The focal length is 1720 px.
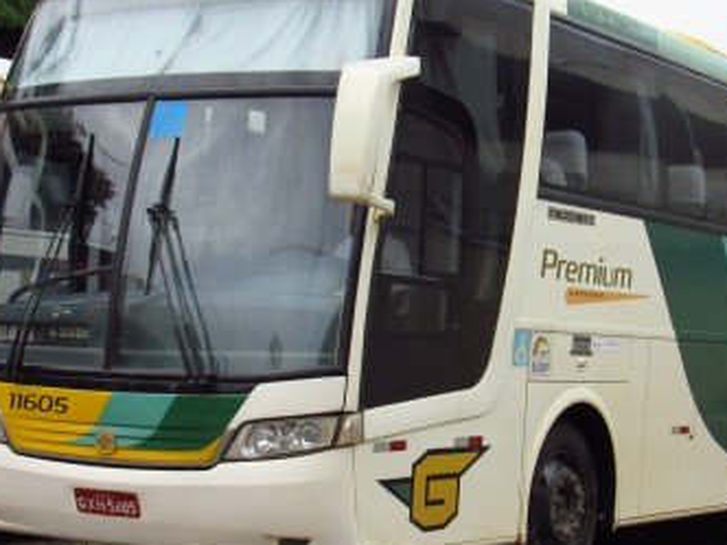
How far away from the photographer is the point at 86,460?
8.25 meters

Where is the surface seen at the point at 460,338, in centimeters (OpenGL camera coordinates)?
(50, -34, -884)

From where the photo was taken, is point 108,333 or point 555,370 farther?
point 555,370

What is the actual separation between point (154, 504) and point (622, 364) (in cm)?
368

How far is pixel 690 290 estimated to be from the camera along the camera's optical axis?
11.5 m

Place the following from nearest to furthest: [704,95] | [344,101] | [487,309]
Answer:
[344,101] → [487,309] → [704,95]

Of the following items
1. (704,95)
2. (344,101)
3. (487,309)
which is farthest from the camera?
(704,95)

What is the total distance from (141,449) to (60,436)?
511 millimetres

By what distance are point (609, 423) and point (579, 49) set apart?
7.39 ft

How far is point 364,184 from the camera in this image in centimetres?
754

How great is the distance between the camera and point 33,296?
341 inches

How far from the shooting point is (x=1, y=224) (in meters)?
9.01

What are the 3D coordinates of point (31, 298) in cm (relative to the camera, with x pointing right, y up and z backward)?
(-166, -13, -867)

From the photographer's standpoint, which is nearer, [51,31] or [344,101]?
[344,101]

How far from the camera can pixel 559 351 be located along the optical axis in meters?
9.82

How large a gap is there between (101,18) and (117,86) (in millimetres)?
576

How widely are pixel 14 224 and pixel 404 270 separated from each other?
2.09 m

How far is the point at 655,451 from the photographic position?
10999mm

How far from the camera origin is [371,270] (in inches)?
320

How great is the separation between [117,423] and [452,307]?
5.94 feet

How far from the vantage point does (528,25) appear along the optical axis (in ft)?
31.5

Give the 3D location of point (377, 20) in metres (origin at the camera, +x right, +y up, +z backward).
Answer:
(0.07, 1.23, -8.46)
